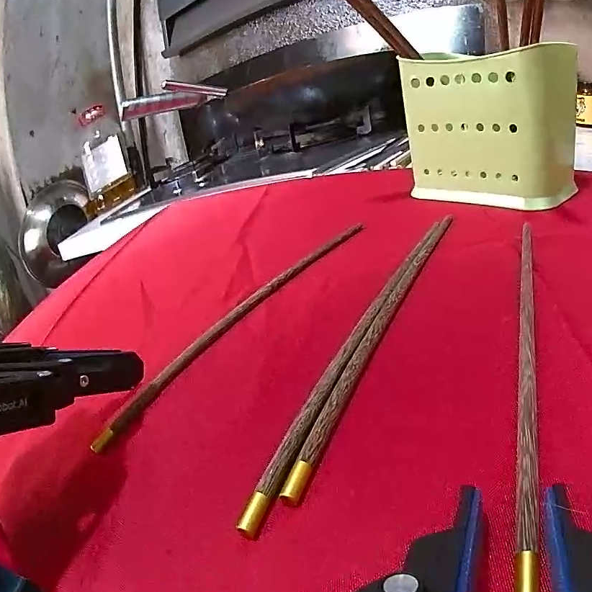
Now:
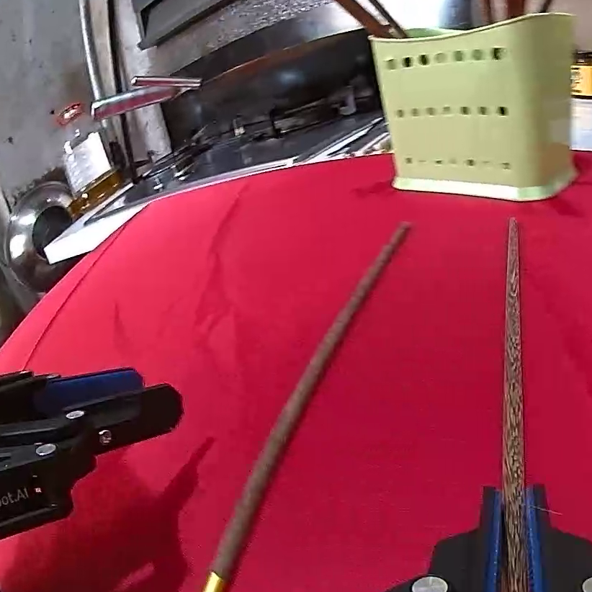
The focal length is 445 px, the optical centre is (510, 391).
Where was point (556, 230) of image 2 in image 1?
[561, 236]
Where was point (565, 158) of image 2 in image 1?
[569, 176]
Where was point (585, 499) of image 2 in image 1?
[581, 432]
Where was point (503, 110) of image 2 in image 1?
[514, 128]
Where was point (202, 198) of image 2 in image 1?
[224, 201]
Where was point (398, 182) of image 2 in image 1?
[415, 191]
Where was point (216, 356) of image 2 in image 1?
[247, 325]
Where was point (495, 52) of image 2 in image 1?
[509, 76]
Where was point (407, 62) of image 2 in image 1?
[429, 81]
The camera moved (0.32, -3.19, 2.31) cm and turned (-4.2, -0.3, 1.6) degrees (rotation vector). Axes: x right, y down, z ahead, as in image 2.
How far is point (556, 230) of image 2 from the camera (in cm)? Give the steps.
In image 1: (561, 236)
Lens distortion: too large to triangulate
Estimated depth ≈ 25.9 cm
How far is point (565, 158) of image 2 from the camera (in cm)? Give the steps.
In image 1: (569, 176)
Lens distortion: too large to triangulate
Estimated depth ≈ 30.3 cm
